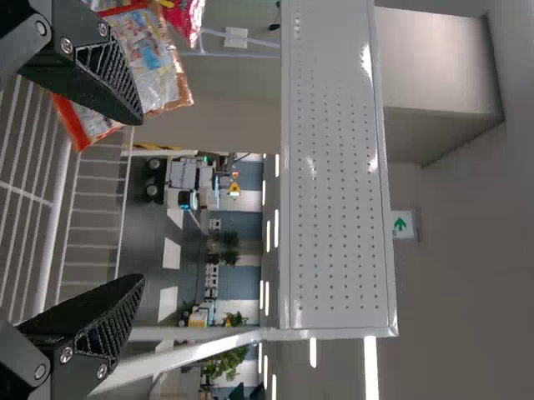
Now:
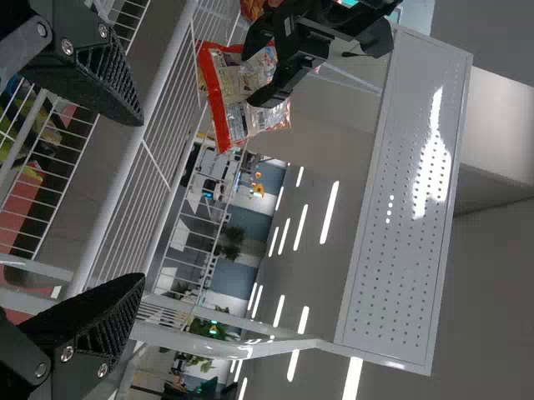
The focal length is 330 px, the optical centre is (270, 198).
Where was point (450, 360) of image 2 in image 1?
[455, 307]
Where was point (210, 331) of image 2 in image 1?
hidden
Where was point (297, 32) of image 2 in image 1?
out of view
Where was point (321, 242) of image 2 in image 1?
hidden
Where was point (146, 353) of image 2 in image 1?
[168, 379]
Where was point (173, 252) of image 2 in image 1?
[170, 272]
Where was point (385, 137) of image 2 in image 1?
[293, 95]
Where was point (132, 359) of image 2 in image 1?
[153, 389]
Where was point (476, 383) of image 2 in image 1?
[484, 322]
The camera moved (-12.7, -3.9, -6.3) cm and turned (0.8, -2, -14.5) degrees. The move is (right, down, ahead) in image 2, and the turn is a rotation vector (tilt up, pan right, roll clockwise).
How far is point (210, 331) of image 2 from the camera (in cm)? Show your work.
Same point in image 1: hidden, so can't triangulate
Depth by eye ~ 785.8 cm
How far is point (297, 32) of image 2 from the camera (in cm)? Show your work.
Same point in image 1: out of view, so can't triangulate
Depth by eye ~ 41.0 cm
